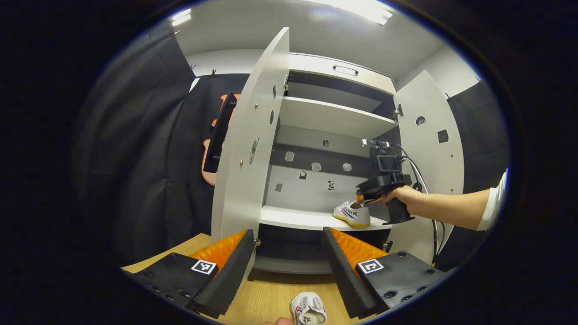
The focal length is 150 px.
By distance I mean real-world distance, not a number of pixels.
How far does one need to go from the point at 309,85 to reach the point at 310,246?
842 millimetres

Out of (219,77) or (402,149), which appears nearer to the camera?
(402,149)

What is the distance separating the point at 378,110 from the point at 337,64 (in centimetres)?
31.9

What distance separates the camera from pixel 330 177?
0.63 m

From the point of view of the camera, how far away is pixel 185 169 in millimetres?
799

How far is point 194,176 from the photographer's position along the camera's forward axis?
83.5 cm

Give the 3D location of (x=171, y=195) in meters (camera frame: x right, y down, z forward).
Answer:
(-0.752, 0.239, 0.687)

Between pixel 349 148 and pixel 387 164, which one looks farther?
pixel 349 148

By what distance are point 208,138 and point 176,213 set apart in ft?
2.05

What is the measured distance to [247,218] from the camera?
0.23 m

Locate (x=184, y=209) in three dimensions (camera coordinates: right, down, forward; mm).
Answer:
(-720, 369, 769)

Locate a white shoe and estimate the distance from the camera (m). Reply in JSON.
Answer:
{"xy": [351, 214], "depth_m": 0.382}

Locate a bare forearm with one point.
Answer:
(452,207)

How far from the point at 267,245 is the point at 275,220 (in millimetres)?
312

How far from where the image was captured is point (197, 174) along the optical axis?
2.746ft

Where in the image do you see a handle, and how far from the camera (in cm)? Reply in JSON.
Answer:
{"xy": [345, 69], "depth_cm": 48.5}

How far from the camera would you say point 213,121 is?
88.5 cm

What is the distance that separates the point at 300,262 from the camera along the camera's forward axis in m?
0.44

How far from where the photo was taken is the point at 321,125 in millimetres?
598

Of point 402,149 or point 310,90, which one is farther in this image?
point 310,90
